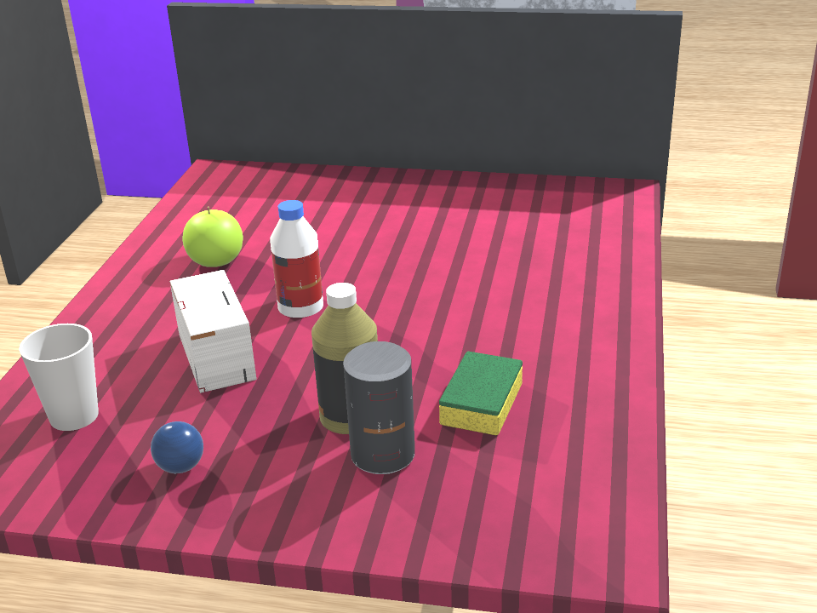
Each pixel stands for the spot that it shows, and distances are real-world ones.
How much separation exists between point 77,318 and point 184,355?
0.585 ft

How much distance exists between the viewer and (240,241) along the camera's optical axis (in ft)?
4.70

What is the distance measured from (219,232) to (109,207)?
1.80 m

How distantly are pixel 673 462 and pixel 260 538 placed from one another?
1221 millimetres

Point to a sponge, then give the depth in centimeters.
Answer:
(481, 392), 112.3 centimeters

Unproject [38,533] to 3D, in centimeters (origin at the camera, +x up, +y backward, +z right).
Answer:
(-21.6, -101.0, -35.2)

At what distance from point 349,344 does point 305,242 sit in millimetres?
252

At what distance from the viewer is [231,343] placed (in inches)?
46.42

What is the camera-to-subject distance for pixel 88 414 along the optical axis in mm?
1147

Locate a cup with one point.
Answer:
(63,376)

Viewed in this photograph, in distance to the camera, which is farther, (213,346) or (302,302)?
(302,302)

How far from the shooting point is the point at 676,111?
357.5 centimetres

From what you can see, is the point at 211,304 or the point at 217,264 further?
the point at 217,264

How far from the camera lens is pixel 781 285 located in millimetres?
2505

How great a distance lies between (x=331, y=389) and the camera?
1.10m

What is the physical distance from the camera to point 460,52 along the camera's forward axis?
1591mm

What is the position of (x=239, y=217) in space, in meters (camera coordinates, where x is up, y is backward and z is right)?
(0.132, -1.577, -0.251)

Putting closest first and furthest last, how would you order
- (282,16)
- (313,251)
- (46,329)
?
(46,329) < (313,251) < (282,16)

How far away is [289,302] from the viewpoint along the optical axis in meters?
1.32
